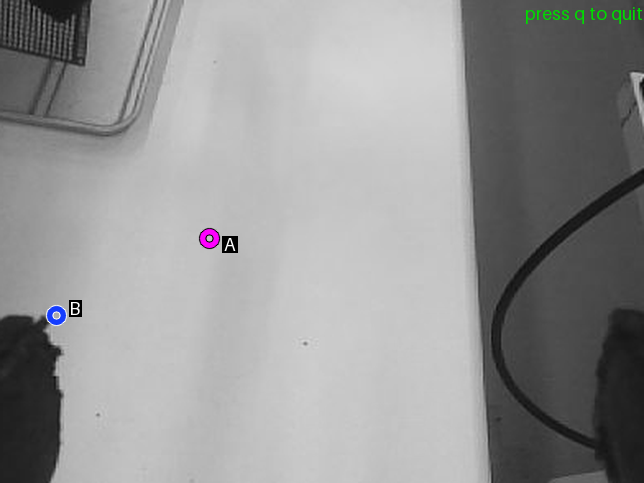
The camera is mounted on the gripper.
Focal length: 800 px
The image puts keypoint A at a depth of 392 mm.
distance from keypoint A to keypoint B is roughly 78 mm
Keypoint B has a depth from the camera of 360 mm.
